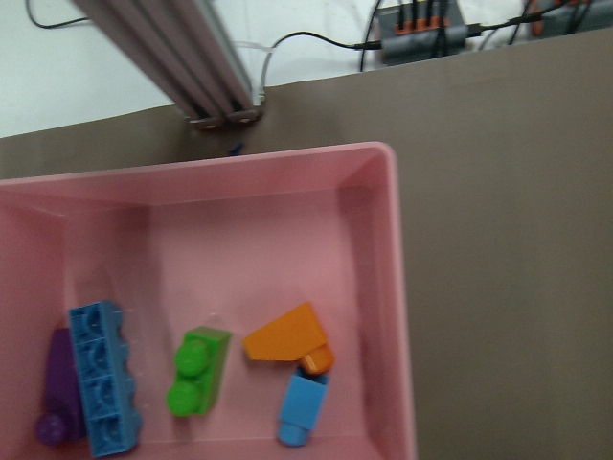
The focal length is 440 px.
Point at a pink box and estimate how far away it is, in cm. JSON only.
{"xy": [222, 243], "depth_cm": 42.0}
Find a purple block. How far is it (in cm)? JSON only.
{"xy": [60, 424], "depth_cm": 36.2}
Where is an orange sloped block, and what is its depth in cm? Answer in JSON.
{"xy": [294, 337], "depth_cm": 37.2}
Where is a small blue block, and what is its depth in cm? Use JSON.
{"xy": [307, 390], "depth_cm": 36.6}
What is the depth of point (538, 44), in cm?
40.7
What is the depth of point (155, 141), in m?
0.437
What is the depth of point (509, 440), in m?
0.376
